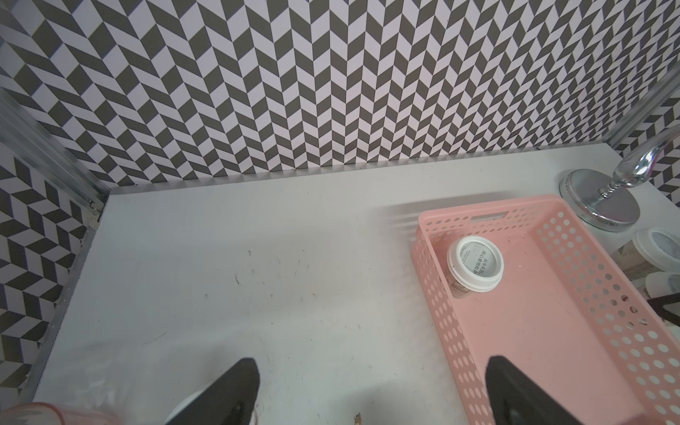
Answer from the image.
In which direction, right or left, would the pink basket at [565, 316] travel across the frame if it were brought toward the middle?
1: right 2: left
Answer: 2: left
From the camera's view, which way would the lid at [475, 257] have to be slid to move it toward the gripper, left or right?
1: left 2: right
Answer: 1: left
